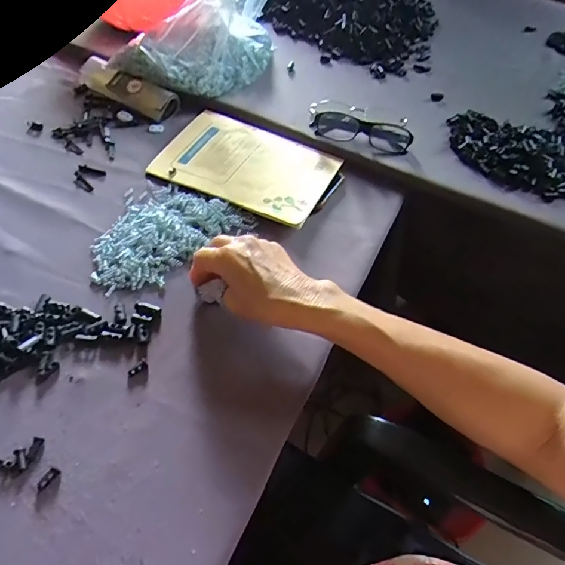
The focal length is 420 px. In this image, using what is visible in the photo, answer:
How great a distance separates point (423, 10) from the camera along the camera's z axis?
0.88 m

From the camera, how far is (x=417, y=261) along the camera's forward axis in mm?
687

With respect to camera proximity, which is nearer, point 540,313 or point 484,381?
point 484,381

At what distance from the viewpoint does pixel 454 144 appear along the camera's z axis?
1.895ft

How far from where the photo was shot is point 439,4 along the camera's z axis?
1282 millimetres

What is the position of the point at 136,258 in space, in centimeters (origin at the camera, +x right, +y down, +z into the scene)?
(-14.6, -2.4, 42.1)

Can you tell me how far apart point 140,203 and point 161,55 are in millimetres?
251

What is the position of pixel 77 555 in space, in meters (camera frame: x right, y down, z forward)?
(-0.136, 0.180, 0.278)

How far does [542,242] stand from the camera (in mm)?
521

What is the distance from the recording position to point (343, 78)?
698 millimetres

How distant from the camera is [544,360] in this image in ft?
2.20

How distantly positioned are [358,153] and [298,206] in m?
0.13

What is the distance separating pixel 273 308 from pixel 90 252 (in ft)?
0.72

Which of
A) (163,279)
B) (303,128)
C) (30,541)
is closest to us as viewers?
(30,541)

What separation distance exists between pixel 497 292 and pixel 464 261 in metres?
0.07

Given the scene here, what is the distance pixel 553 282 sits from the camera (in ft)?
1.87

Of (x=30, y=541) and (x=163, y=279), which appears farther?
(x=163, y=279)

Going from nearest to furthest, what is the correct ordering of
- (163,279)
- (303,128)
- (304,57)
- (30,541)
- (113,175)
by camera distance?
(30,541) → (163,279) → (113,175) → (303,128) → (304,57)

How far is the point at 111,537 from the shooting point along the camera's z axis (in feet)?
0.94

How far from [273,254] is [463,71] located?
994 millimetres

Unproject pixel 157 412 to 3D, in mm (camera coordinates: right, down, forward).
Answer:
(-100, 105, 338)

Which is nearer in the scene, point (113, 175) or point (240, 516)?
point (240, 516)

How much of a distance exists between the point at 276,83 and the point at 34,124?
35.2cm
